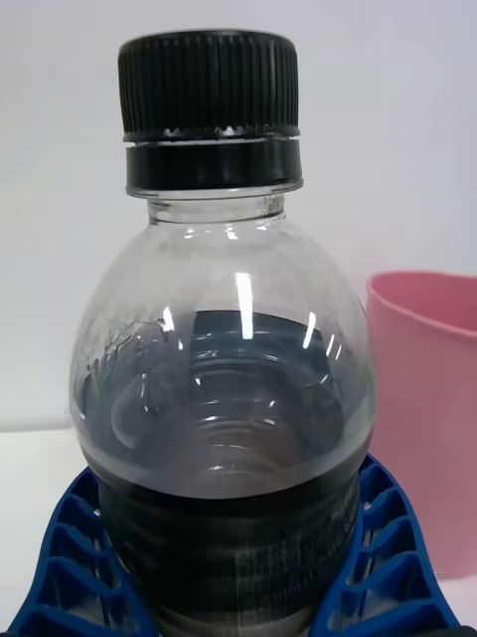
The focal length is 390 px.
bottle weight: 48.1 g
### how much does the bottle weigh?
the bottle weighs 48.1 g.

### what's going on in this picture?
a clear plastic bottle with a black cap and a dark label sits between two blue ribbed gripper fingers, with a pink container behind it on the right against a white wall.

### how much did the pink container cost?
can't tell from the photo

### Taking 10 centimetres as the threshold, is the pink bin at [427, 418] beyond it from the camera?
yes

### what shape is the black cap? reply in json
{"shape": "cylindrical"}

